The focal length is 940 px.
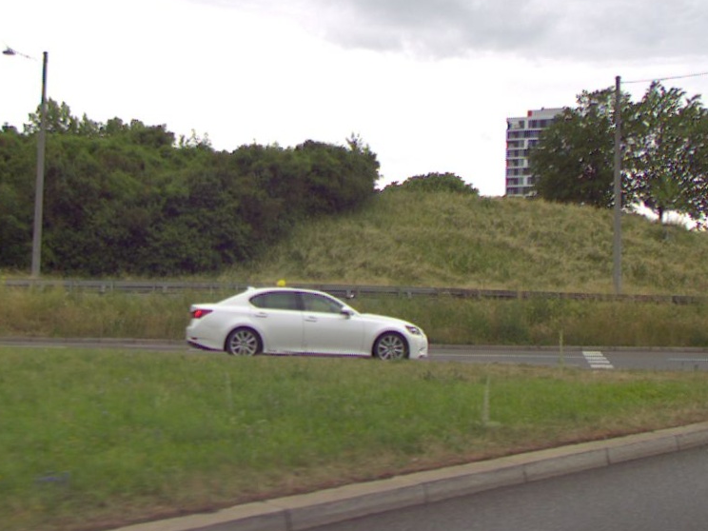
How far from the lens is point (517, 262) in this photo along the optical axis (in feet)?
164

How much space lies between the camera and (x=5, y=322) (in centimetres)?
2625

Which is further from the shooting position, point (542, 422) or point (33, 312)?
point (33, 312)

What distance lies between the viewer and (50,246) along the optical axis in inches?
1723

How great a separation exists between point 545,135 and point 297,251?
2839 centimetres

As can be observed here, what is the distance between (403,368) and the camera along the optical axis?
14636 millimetres

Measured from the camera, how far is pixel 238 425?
27.0 feet

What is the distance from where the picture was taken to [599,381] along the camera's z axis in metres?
14.3

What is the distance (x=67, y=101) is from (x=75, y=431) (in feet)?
232

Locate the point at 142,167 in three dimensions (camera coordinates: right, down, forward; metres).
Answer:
(-12.03, -5.42, 52.62)

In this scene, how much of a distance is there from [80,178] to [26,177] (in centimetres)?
408

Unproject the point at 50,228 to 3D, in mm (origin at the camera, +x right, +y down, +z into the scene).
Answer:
(-14605, -1715, 44068)

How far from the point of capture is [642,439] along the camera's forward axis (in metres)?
9.32

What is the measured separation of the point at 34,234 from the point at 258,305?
27.2m

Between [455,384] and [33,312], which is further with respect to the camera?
[33,312]

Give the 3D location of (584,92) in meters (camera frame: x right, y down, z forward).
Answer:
(16.42, -12.00, 71.96)

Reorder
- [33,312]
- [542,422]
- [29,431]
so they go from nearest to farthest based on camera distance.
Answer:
[29,431], [542,422], [33,312]

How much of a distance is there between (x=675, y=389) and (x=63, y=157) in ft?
121

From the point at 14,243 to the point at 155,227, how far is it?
6735 millimetres

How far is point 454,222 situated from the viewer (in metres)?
55.5

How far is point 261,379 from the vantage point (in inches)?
430

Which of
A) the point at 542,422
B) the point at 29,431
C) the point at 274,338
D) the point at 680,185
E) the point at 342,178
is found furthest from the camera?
the point at 680,185

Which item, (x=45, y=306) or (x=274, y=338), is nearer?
(x=274, y=338)
